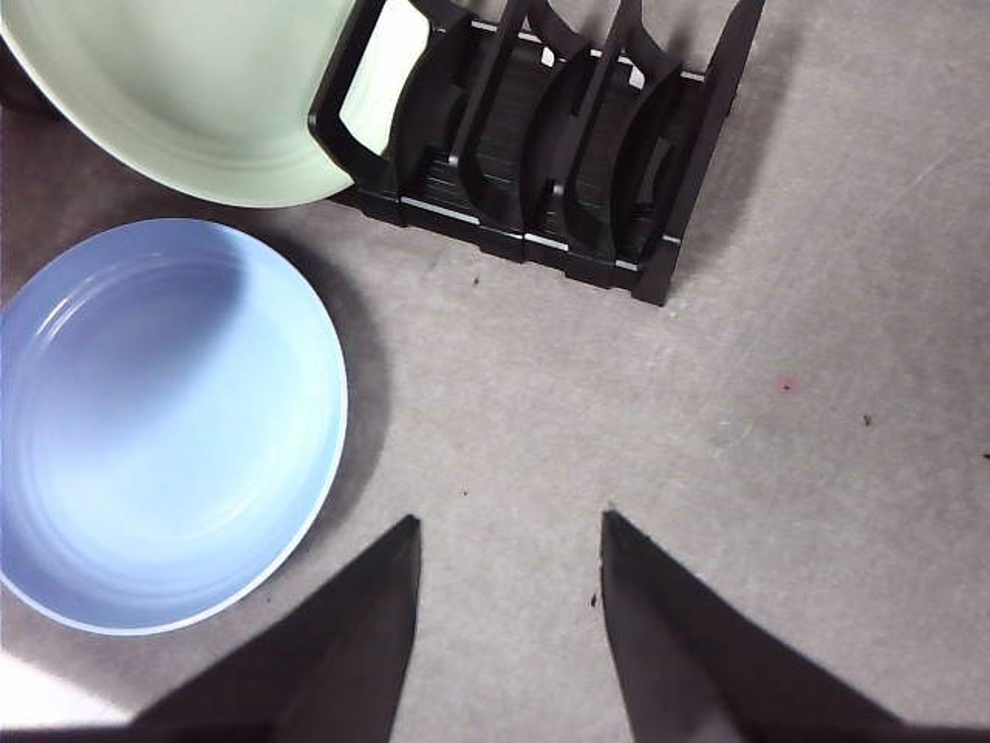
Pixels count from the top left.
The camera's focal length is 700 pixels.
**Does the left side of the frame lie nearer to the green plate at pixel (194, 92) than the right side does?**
Yes.

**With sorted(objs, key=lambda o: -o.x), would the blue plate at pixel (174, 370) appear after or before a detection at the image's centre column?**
After.

